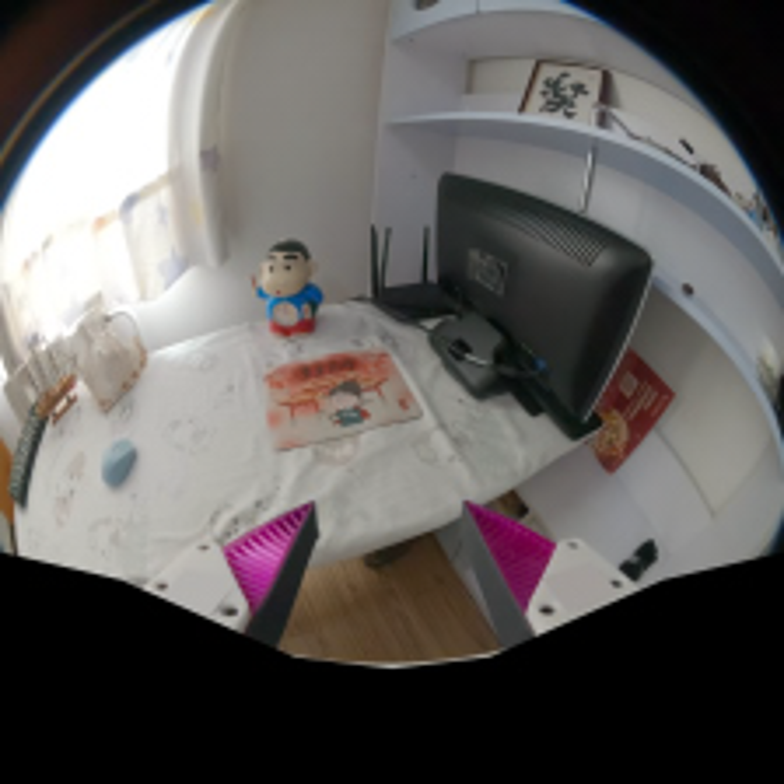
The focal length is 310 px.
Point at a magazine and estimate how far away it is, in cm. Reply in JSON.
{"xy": [344, 393], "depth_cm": 55.8}
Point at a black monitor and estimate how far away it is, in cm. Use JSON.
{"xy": [533, 274], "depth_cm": 41.2}
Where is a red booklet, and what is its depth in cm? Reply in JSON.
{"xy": [631, 414], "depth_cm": 53.4}
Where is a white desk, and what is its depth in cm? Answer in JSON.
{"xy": [246, 474], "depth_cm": 42.0}
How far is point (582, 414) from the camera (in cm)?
45.2
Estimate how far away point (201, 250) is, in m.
0.66
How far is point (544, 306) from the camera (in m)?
0.42
